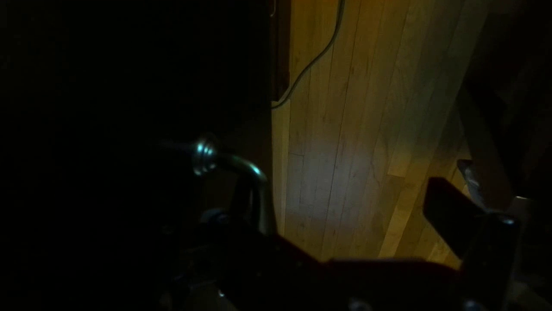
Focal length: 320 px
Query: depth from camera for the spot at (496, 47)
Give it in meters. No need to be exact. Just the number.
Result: 0.82
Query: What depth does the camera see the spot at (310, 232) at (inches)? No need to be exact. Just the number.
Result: 58
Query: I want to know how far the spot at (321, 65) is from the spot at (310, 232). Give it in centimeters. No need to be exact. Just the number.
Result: 79
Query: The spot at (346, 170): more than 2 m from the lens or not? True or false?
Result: False
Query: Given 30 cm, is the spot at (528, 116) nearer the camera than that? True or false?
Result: False
